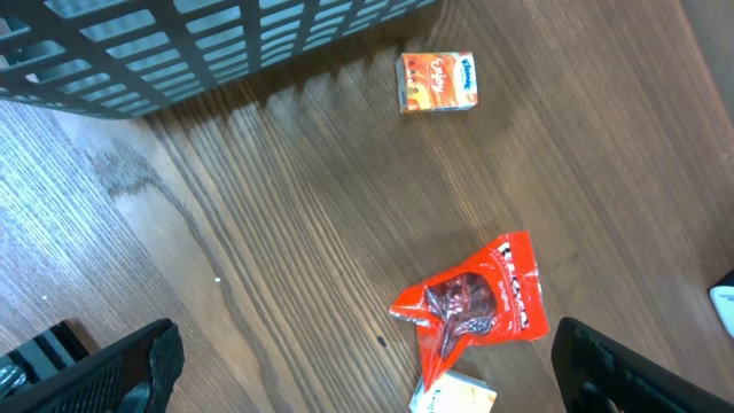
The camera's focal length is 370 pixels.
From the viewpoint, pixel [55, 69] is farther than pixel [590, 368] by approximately 80 millimeters.
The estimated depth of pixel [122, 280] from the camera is 319 millimeters.
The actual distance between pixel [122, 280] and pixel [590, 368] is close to 355 millimeters.
